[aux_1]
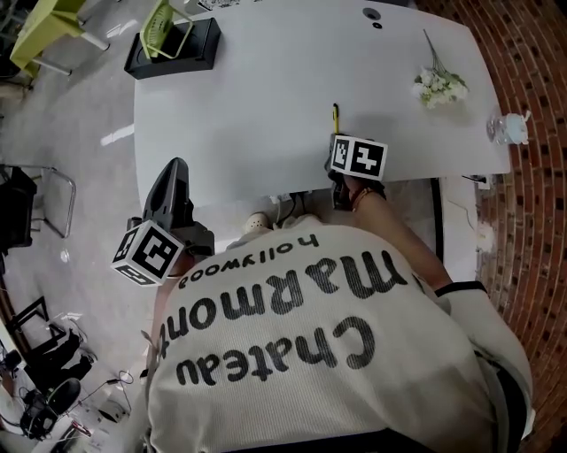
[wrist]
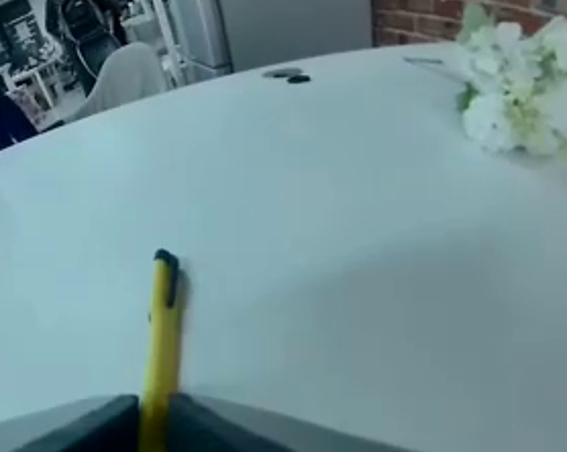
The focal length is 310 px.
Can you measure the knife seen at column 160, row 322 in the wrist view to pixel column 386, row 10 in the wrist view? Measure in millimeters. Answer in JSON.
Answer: {"result_mm": 1179}
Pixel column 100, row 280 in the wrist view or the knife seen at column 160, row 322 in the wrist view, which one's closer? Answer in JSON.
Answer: {"result": "knife seen at column 160, row 322 in the wrist view"}
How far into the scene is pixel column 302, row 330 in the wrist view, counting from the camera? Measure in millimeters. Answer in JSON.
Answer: {"result_mm": 136}
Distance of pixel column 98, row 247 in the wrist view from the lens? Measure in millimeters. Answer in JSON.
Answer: {"result_mm": 177}
